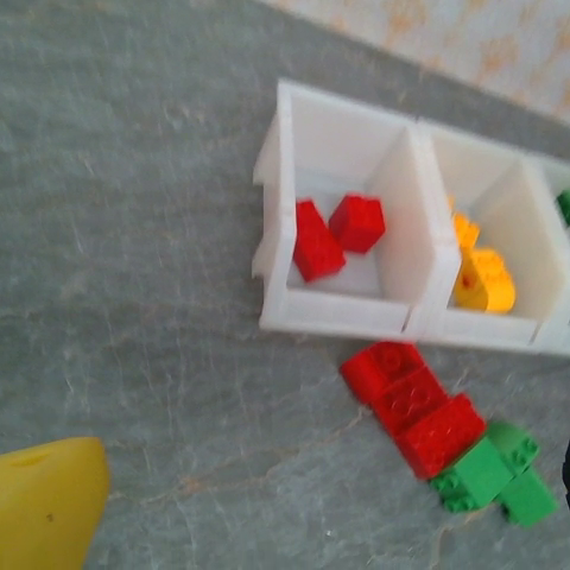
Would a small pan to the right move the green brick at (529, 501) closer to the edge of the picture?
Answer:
no
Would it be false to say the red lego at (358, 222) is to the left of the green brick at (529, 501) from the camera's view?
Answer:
no
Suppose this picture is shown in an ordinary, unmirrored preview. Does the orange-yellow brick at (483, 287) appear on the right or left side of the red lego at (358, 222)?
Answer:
right
